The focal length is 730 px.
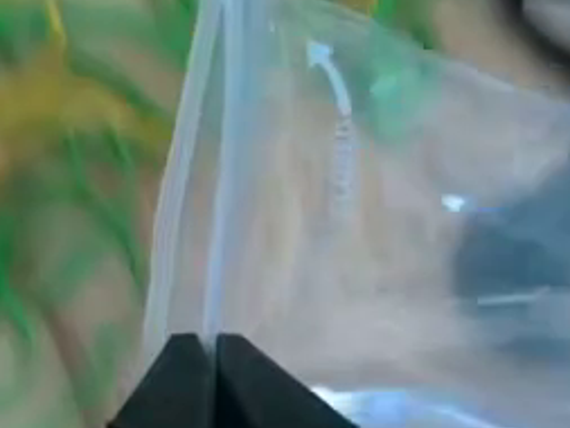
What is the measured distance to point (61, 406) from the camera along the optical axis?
143 mm

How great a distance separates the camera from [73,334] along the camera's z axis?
0.490 ft

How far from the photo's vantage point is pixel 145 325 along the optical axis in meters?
0.16

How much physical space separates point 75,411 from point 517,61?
0.16 metres

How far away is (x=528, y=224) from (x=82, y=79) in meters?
0.12

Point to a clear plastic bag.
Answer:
(492, 348)

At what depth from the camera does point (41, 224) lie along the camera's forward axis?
0.511 feet

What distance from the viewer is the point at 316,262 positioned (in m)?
0.18

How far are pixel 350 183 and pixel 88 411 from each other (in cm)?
8.5

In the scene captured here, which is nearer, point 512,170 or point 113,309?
point 113,309

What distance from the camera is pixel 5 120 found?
16.2 centimetres

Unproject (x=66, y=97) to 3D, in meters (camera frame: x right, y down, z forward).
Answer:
(-0.052, -0.028, 0.169)

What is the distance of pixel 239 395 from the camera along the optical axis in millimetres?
84

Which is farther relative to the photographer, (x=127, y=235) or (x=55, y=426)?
(x=127, y=235)

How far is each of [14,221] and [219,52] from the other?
0.227ft

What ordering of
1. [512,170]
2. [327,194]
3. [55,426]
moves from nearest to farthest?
[55,426] → [327,194] → [512,170]

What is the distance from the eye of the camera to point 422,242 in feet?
0.62

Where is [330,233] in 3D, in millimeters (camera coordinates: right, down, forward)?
(10, 5, 181)
